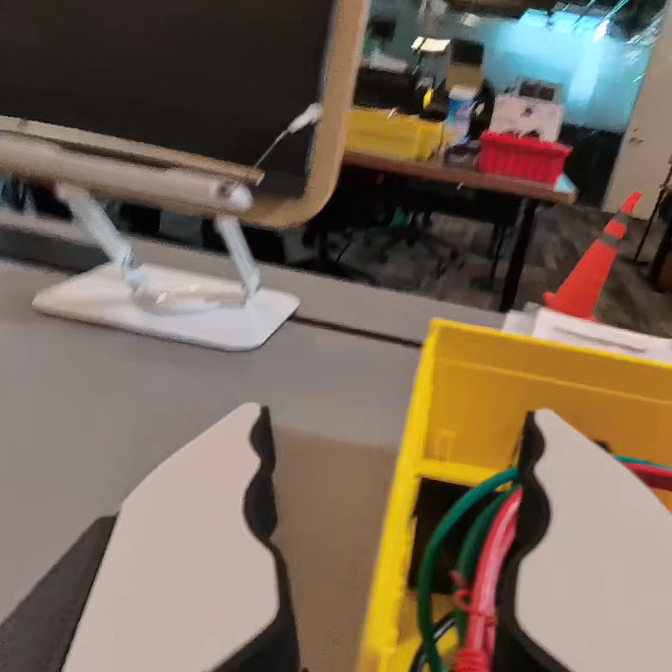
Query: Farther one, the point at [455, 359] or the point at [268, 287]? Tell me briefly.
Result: That would be the point at [268, 287].
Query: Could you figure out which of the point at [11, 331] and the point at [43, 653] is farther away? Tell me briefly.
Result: My answer is the point at [11, 331].
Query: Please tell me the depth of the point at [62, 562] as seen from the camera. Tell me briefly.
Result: Estimated at 82mm.
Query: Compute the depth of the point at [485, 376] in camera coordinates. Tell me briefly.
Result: Roughly 357mm.
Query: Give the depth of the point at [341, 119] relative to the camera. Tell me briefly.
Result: About 463mm from the camera.
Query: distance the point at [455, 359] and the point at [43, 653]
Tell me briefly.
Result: About 316mm apart.
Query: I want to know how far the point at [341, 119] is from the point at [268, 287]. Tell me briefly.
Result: Looks like 276mm.
